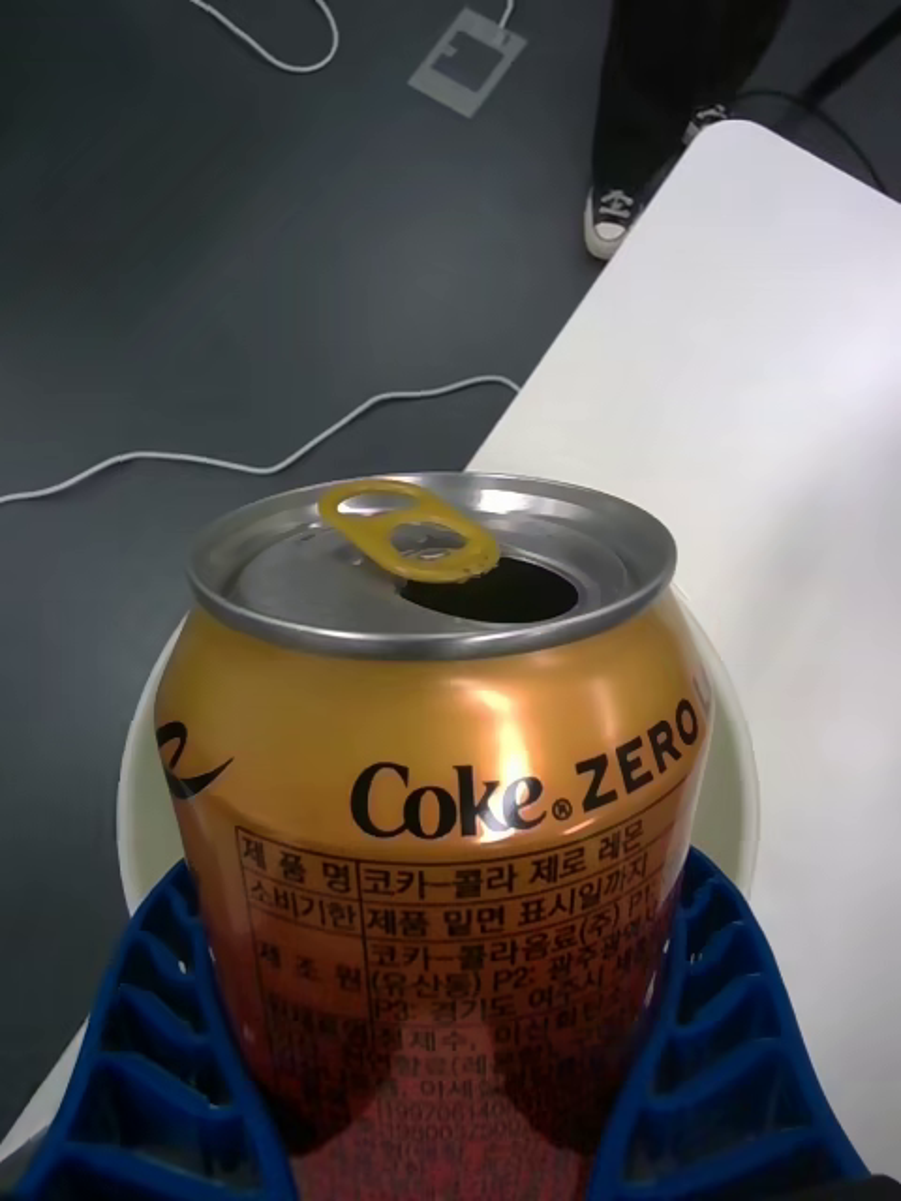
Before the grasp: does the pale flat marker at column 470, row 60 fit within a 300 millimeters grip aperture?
Yes.
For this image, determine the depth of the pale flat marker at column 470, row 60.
Approx. 1524 millimeters.
